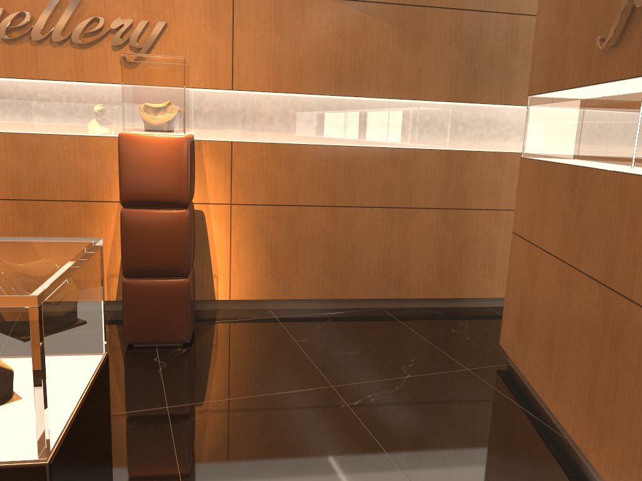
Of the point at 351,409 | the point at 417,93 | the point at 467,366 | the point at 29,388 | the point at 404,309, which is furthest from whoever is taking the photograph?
the point at 404,309

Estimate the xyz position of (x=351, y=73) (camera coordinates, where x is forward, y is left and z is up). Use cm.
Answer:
(456, -25, 137)

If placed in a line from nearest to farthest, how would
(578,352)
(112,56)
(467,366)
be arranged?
1. (578,352)
2. (467,366)
3. (112,56)

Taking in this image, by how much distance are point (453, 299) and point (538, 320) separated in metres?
1.86

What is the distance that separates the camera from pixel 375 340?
428cm

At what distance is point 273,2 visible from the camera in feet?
14.3

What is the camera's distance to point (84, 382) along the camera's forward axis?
4.92ft

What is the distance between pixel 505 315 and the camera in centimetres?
394

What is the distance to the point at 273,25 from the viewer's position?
439 centimetres

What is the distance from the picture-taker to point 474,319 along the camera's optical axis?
4.88 meters

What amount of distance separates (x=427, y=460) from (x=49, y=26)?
3.95m

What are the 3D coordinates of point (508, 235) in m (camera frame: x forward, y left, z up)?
(5.07, -1.71, 0.05)

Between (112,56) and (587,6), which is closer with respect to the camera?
(587,6)

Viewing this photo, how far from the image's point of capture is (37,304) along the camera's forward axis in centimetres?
113

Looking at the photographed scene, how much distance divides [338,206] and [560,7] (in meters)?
2.25

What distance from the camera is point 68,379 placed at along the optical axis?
1.35m

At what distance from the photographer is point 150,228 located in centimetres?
375

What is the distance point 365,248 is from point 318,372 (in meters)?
1.50

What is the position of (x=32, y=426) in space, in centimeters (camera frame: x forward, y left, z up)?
(117, 61, -39)

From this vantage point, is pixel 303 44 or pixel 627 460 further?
pixel 303 44

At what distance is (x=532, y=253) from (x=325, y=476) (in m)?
1.87

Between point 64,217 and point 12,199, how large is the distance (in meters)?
0.40

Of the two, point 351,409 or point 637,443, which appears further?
point 351,409
